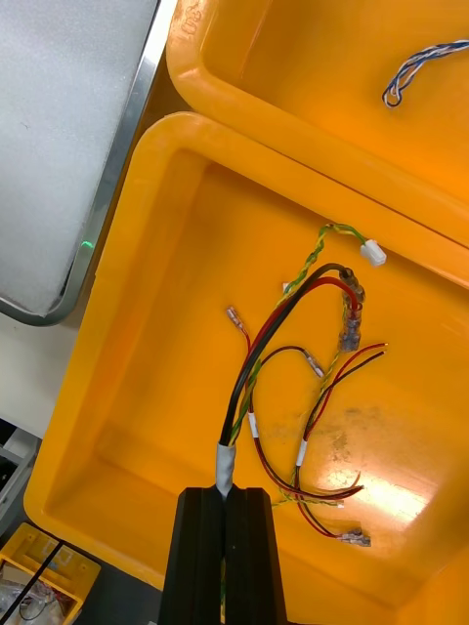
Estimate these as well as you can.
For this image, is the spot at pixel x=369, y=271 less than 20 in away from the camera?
yes

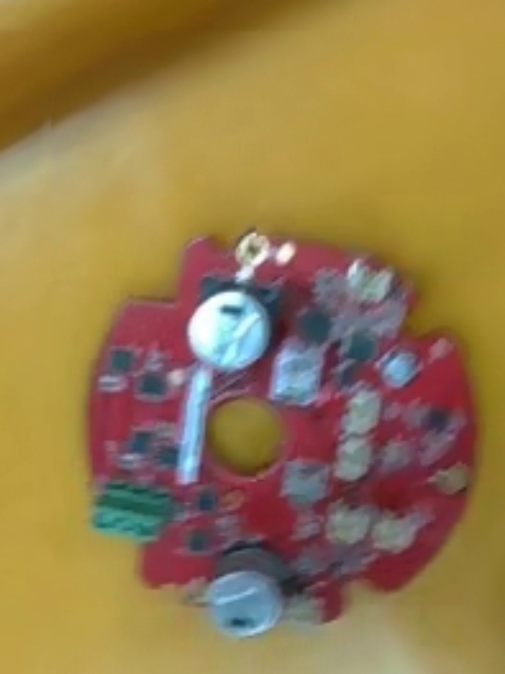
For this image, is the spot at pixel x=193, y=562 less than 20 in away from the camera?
yes

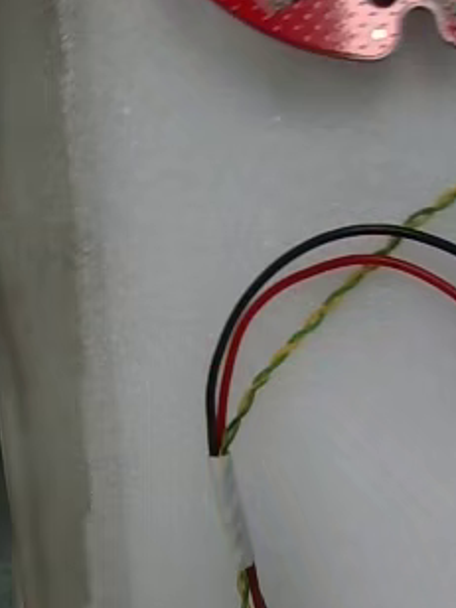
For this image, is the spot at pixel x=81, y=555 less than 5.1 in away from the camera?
no

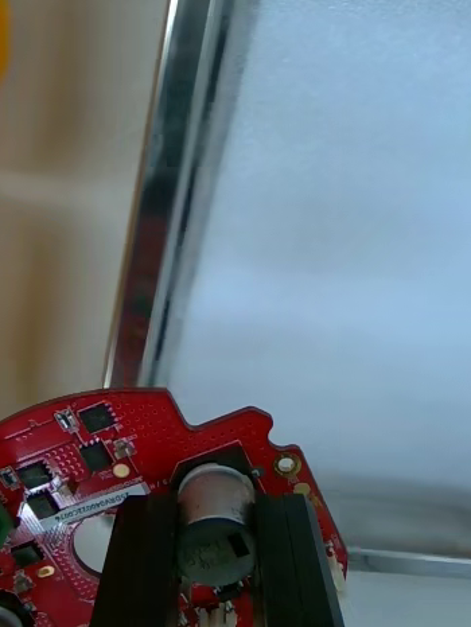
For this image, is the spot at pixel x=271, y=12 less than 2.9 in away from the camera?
no

